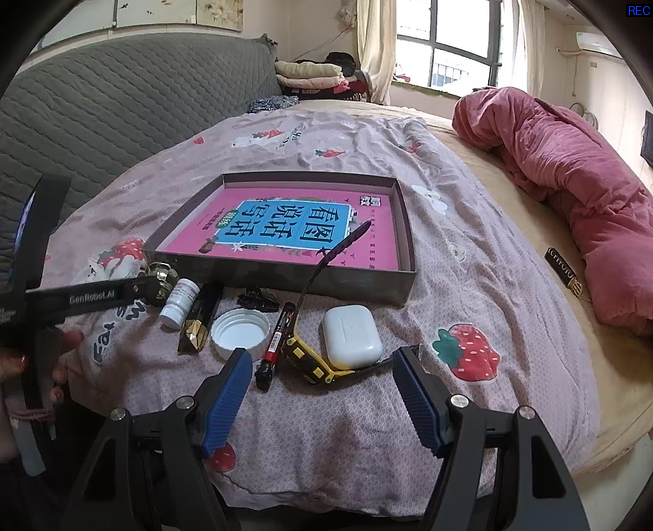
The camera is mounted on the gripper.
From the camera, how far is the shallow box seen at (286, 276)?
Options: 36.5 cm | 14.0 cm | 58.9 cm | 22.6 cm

22.6 cm

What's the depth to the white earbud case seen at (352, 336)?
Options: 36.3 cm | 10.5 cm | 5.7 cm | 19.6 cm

19.6 cm

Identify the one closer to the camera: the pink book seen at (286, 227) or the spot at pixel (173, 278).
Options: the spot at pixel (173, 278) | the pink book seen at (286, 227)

the spot at pixel (173, 278)

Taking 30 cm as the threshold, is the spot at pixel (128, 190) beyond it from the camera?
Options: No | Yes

Yes

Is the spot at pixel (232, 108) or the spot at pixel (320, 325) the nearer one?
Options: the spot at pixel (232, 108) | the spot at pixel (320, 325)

the spot at pixel (320, 325)

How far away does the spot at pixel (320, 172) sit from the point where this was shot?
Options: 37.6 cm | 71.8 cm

37.6 cm

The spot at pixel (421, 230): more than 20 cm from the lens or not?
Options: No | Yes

Yes

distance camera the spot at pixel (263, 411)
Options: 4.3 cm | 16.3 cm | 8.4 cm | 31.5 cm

16.3 cm

